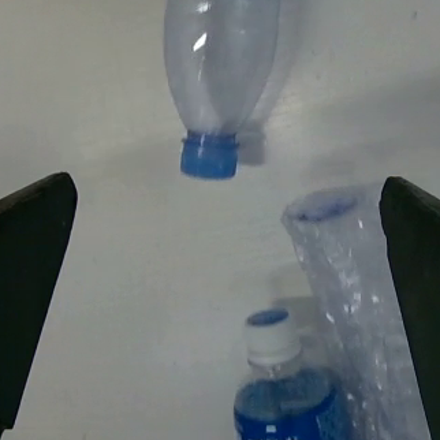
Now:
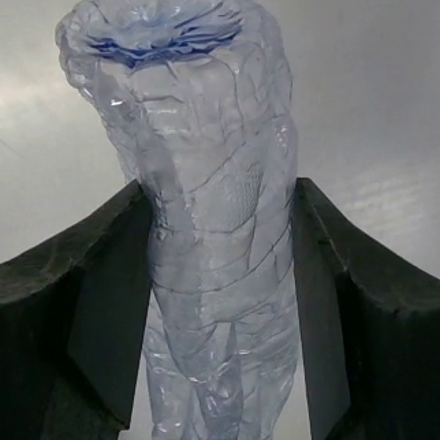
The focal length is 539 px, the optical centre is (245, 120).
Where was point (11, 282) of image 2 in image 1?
on the gripper
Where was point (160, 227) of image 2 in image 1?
moved
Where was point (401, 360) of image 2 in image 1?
on the gripper
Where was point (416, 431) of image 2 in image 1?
on the gripper
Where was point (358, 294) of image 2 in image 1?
on the gripper
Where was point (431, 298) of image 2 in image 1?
on the gripper
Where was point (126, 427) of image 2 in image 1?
on the gripper
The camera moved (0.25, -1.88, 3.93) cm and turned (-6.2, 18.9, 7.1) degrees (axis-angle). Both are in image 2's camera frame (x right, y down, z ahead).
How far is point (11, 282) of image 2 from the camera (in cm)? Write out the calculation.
Same point in image 1: it moves with the camera, so can't triangulate
Estimated depth: about 7.5 cm
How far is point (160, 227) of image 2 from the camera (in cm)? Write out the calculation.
Same point in image 1: it moved, so can't triangulate
Estimated depth: about 13.9 cm
